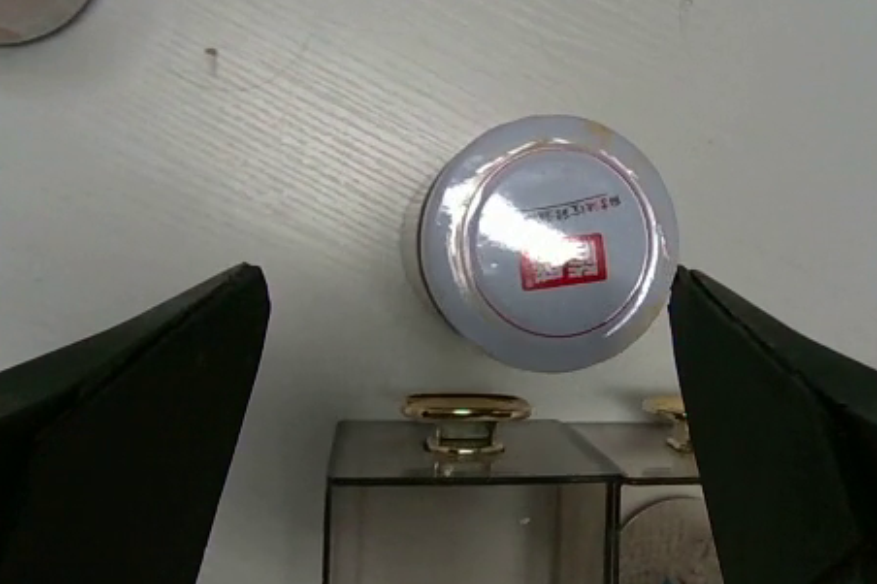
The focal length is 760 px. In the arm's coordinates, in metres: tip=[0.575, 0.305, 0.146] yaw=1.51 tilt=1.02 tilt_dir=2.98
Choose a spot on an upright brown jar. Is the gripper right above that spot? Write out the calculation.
Upright brown jar: at (546, 237)
Where the gripper would land: (453, 286)
Error right in the picture ≈ 0.021 m
Error up in the picture ≈ 0.011 m
Picture right, in the arm's axes = (cos(yaw), sin(yaw)) = (cos(1.51), sin(1.51)) = (0.061, 0.998)
Picture up, in the arm's axes = (-sin(yaw), cos(yaw)) = (-0.998, 0.061)
Move = error right * picture right + error up * picture up = 0.021 * (0.061, 0.998) + 0.011 * (-0.998, 0.061) = (-0.010, 0.022) m
Target = tip + move = (0.575, 0.305) + (-0.010, 0.022) = (0.565, 0.327) m
Distance to move = sqrt((-0.010)^2 + 0.022^2) = 0.024 m
Lined up (within 0.02 m)? 0.024 >= 0.02, so no
